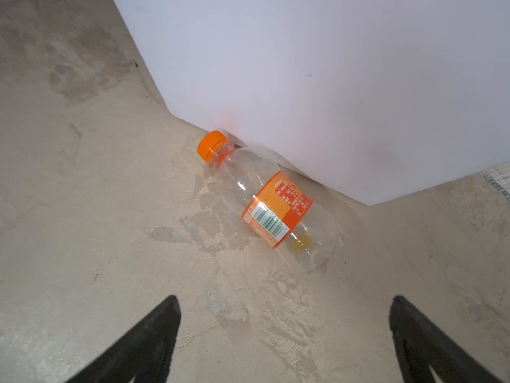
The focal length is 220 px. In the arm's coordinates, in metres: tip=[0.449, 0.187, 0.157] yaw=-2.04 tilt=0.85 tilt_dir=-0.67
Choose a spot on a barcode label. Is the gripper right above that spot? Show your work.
Barcode label: at (262, 214)
Spot straight below the gripper: (254, 296)
Error right in the picture ≈ -0.001 m
Error up in the picture ≈ 0.062 m
Picture right, in the arm's axes = (cos(yaw), sin(yaw)) = (cos(-2.04), sin(-2.04)) = (-0.452, -0.892)
Picture up, in the arm's axes = (-sin(yaw), cos(yaw)) = (0.892, -0.452)
Move = error right × picture right + error up × picture up = -0.001 × (-0.452, -0.892) + 0.062 × (0.892, -0.452) = (0.056, -0.027) m
Goal = tip + move = (0.449, 0.187) + (0.056, -0.027) = (0.505, 0.160) m
Length of the move = √(0.056² + (-0.027)²) = 0.062 m
Lined up (within 0.02 m)? 0.062 ≥ 0.02, so no
